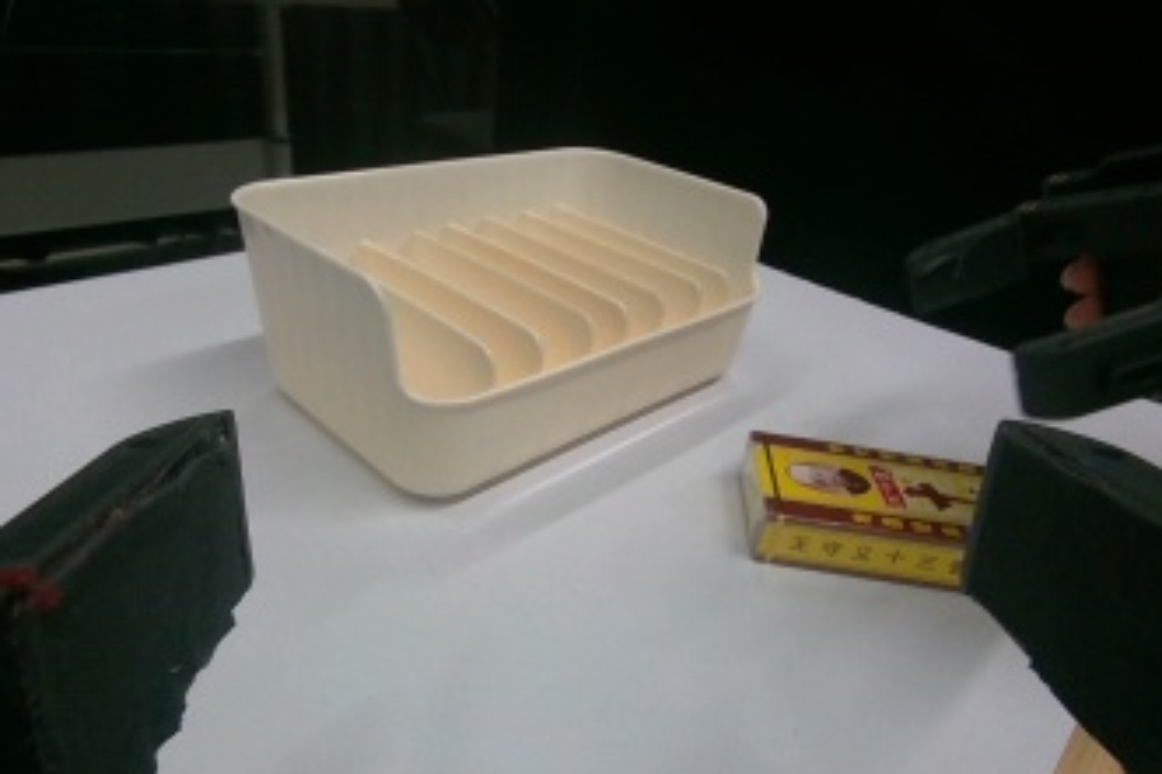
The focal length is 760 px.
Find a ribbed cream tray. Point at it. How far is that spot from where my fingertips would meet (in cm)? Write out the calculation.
Where the fingertips would meet: pixel (600, 471), depth ≈ 11.4 cm
Ribbed cream tray: pixel (505, 295), depth ≈ 33.9 cm
Forward = object depth − fingertip depth = 33.9 − 11.4 = 22.5 cm
Right of the fingertips ≈ -2.3 cm
Down from the fingertips ≈ -6.3 cm
Distance = √(forward² + right² + down²) = √(22.5² + (-2.3)² + (-6.3)²) = 23.5 cm
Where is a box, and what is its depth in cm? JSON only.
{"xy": [859, 509], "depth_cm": 28.2}
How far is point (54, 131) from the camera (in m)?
1.619
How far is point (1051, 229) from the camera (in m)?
0.266
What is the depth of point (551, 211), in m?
0.442
